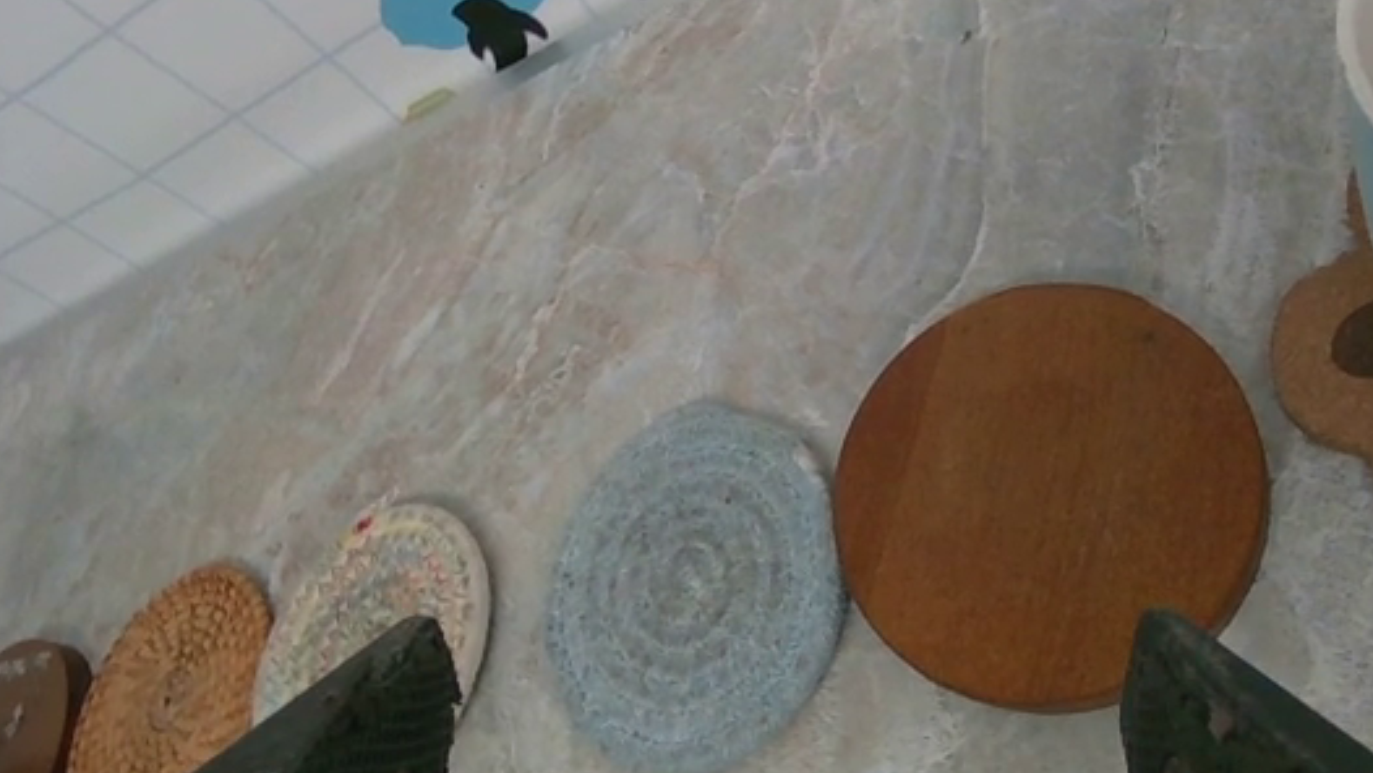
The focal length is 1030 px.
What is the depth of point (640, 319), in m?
0.368
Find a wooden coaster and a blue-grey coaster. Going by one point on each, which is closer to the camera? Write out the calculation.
Wooden coaster: pixel (1055, 471), depth ≈ 25.3 cm
Blue-grey coaster: pixel (695, 596), depth ≈ 29.3 cm
Comparison: 25.3 < 29.3
Closer: wooden coaster
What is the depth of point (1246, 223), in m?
0.271
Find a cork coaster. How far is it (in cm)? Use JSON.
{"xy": [168, 701], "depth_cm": 38.9}
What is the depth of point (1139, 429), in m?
0.248
